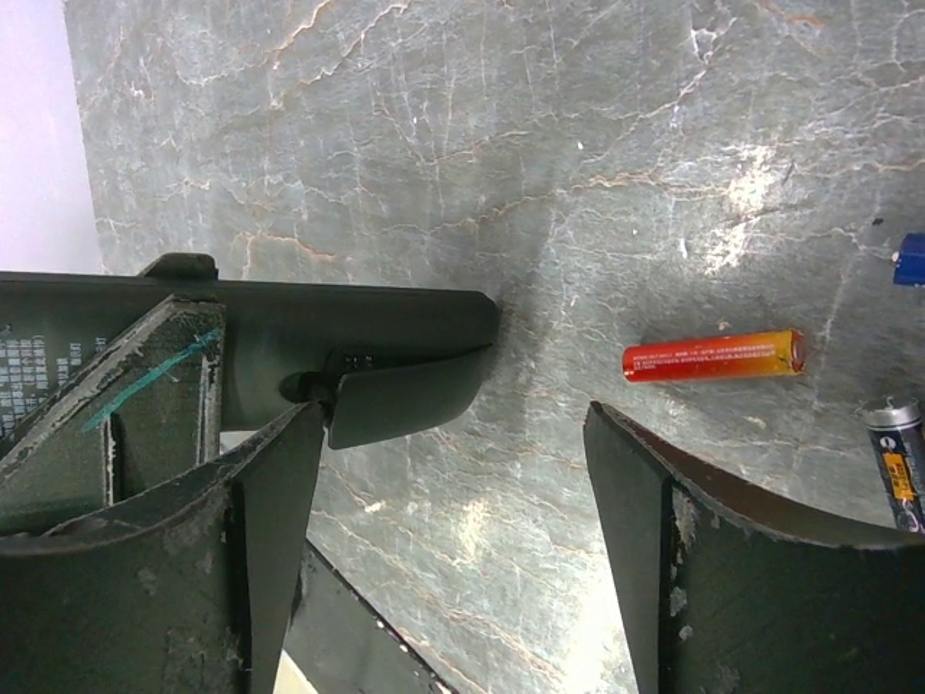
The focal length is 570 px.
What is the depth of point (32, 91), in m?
0.470
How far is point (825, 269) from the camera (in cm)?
12.5
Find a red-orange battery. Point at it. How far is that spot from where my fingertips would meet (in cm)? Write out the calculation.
Where the fingertips would meet: at (451, 417), depth: about 14.9 cm
Red-orange battery: at (753, 354), depth: about 13.1 cm
Forward = object depth - fingertip depth = 13.1 - 14.9 = -1.8 cm
Right of the fingertips: about 7.1 cm
Down from the fingertips: about -1.7 cm
Distance = sqrt(forward^2 + right^2 + down^2) = sqrt((-1.8)^2 + 7.1^2 + (-1.7)^2) = 7.5 cm
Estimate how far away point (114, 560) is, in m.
0.060
